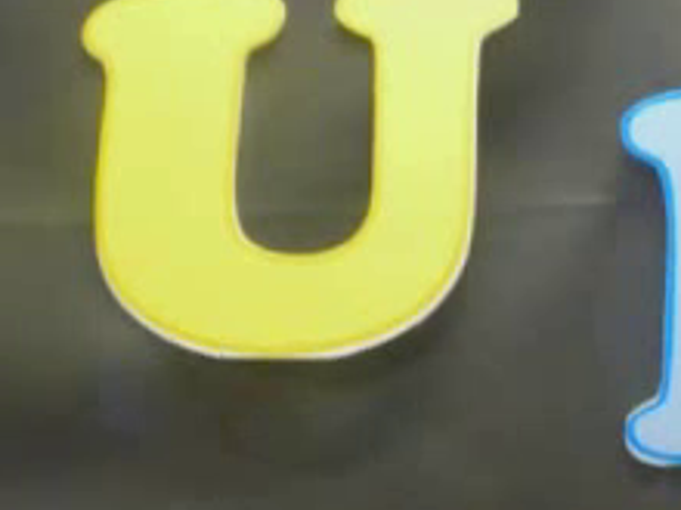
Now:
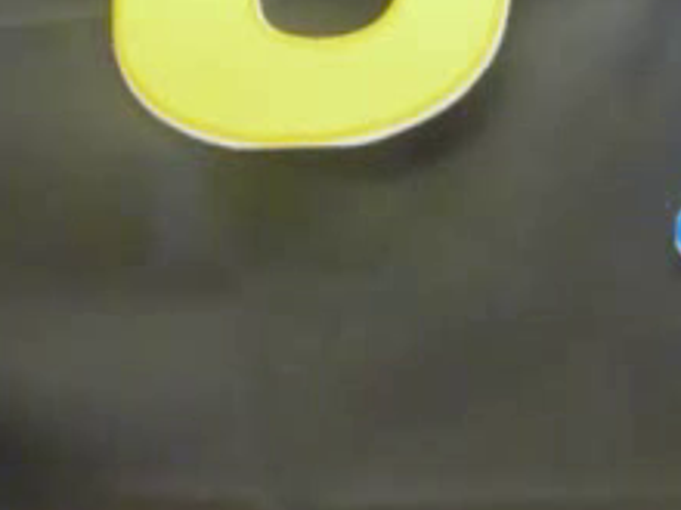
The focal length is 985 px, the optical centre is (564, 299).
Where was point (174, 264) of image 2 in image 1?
[156, 453]
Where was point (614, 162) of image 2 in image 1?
[568, 367]
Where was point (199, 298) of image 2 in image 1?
[180, 486]
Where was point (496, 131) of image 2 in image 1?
[458, 338]
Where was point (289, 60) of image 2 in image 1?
[266, 274]
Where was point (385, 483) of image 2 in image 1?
out of view
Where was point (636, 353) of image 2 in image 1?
out of view
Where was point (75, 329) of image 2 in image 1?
out of view
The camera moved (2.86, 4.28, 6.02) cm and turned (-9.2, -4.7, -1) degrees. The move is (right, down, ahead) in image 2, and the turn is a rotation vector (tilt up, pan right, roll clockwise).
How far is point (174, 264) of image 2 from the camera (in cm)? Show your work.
In image 1: (156, 453)
Lens distortion: too large to triangulate
Depth ≈ 67.6 cm
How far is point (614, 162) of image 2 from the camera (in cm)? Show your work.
In image 1: (568, 367)
Lens distortion: too large to triangulate
Depth ≈ 62.7 cm
